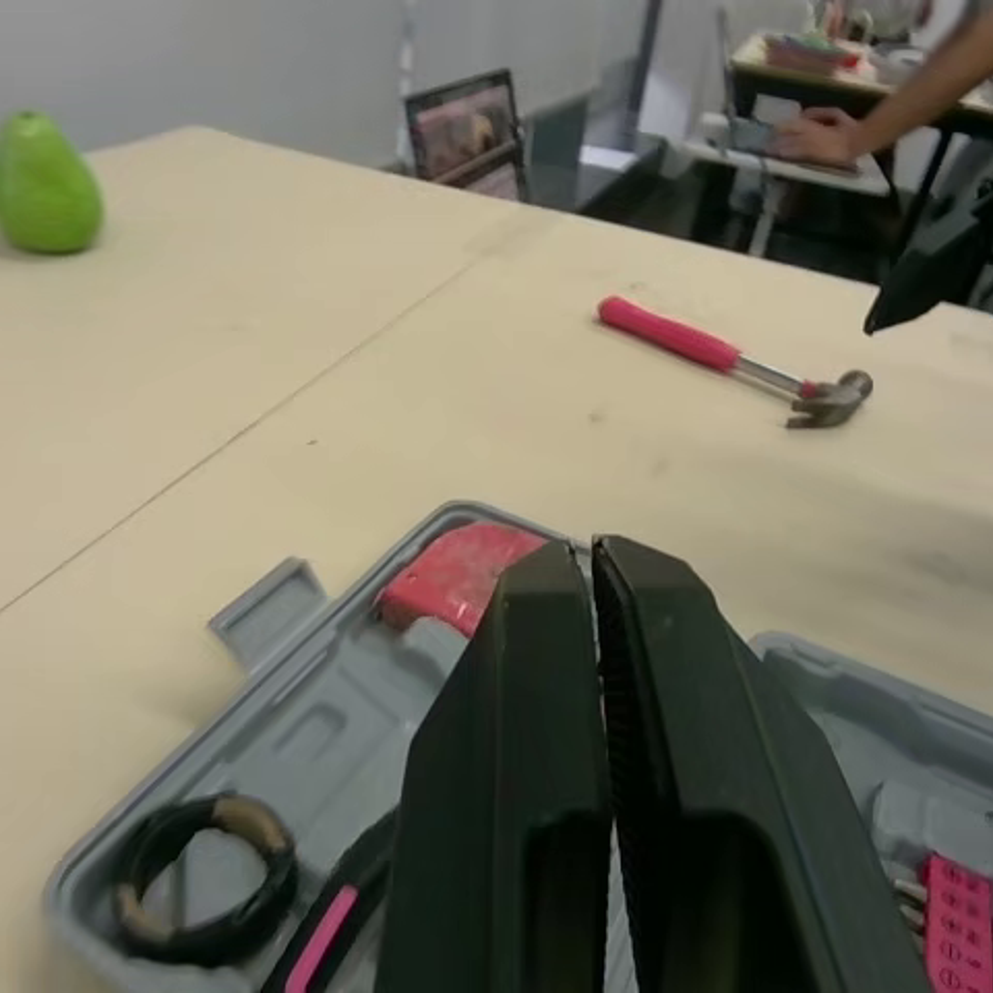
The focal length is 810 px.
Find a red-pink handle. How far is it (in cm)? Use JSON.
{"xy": [698, 346], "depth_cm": 51.2}
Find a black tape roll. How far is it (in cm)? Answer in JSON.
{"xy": [224, 940], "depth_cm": 18.1}
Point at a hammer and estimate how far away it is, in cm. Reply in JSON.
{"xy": [822, 404], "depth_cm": 45.9}
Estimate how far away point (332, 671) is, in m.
0.26
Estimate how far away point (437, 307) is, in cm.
53.5
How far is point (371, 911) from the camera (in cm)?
19.5
